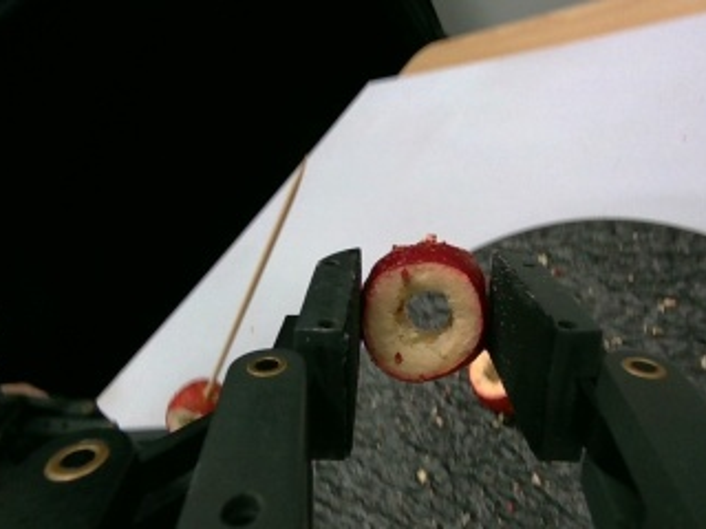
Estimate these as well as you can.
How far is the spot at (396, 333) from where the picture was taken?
approx. 10.5 cm
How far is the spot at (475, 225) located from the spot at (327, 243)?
approx. 15.0 cm
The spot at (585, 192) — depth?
approx. 26.2 cm
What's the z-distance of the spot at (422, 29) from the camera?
approx. 150.6 cm
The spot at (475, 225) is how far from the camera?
approx. 30.5 cm
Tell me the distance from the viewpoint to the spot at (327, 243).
approx. 41.6 cm
